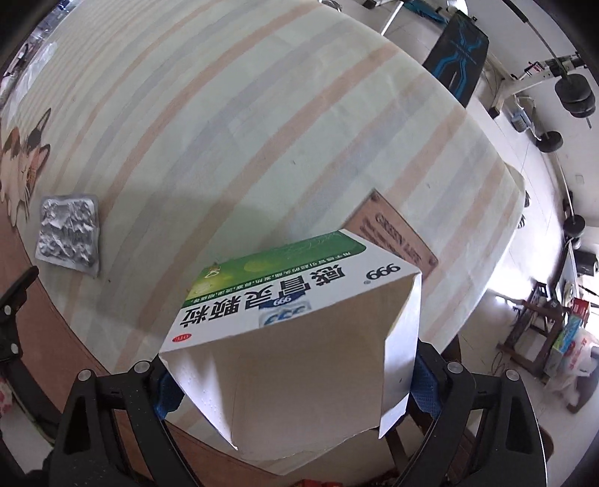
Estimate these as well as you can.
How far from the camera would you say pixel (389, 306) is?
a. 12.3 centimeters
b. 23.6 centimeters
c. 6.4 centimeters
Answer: c. 6.4 centimeters
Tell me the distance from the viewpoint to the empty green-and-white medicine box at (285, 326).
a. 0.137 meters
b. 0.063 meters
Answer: b. 0.063 meters
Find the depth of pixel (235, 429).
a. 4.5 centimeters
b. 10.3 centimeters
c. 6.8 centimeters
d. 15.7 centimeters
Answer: c. 6.8 centimeters
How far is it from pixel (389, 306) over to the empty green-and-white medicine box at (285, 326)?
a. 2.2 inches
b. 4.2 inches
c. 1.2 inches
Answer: c. 1.2 inches
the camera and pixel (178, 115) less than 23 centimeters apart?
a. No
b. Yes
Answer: b. Yes
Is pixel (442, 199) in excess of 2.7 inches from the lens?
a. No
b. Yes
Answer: b. Yes
